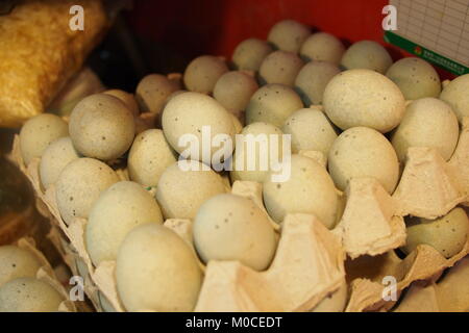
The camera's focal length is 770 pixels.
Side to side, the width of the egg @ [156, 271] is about 4.6 centimetres.
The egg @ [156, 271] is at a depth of 40.2 centimetres.
